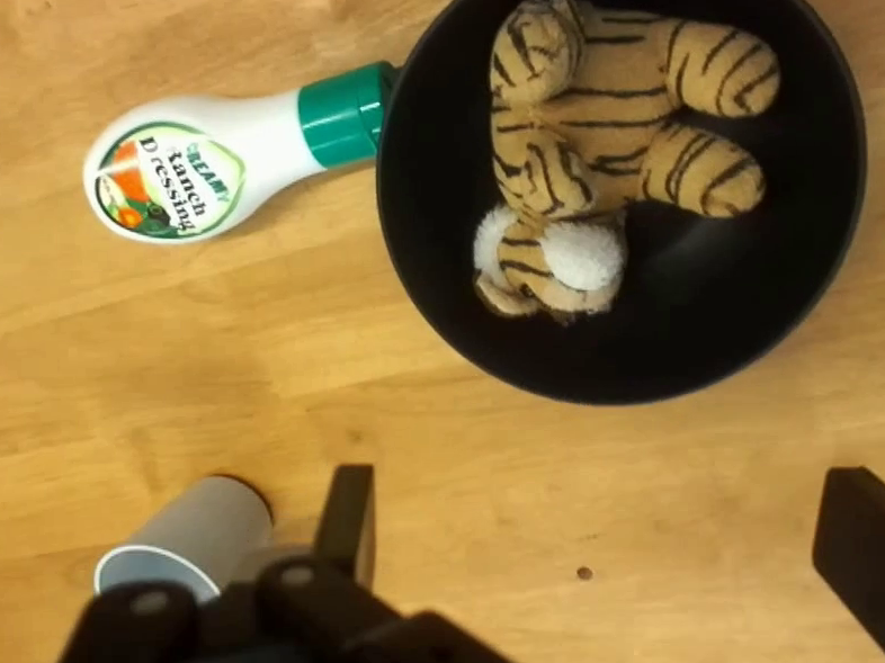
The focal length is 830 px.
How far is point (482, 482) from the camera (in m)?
0.453
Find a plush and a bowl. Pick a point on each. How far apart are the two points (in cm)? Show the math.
Plush: at (605, 123), depth ≈ 29.5 cm
Bowl: at (684, 337), depth ≈ 34.3 cm
Gap across the image ≈ 8.4 cm
Depth gap = 34.3 - 29.5 = 4.8 cm
Total distance = sqrt(gap across the image^2 + depth gap^2) = sqrt(8.4^2 + 4.8^2) = 9.7 cm
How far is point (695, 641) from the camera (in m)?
0.471
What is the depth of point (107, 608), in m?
0.106
